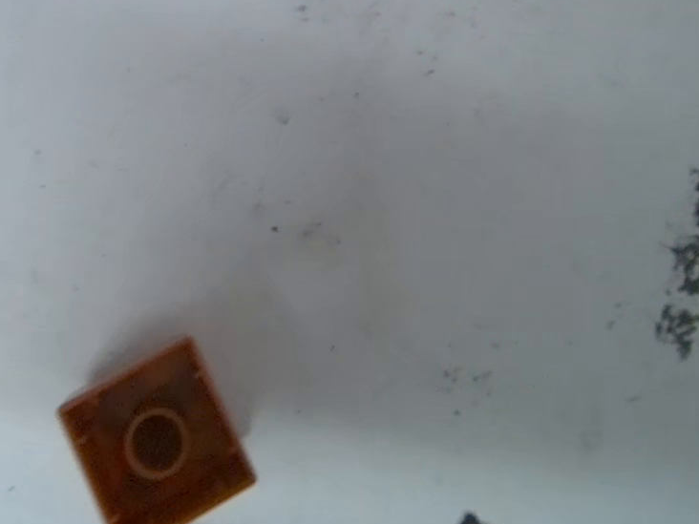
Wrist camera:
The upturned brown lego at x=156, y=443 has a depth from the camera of 14 centimetres.
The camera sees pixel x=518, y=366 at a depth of 18 centimetres.
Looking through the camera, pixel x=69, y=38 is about 15 centimetres away.
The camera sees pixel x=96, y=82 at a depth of 15 centimetres.
